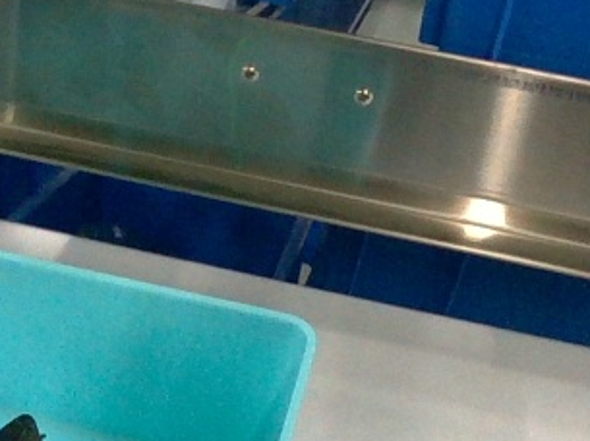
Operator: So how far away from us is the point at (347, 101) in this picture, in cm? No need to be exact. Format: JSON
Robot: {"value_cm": 39}
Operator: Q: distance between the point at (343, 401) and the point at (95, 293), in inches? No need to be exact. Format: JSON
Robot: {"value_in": 6}
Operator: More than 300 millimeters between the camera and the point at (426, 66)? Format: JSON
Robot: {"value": true}
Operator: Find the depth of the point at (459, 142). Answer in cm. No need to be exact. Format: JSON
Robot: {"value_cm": 39}
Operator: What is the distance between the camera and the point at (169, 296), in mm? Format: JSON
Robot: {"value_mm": 326}
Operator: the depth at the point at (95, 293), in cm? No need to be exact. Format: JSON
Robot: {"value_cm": 33}
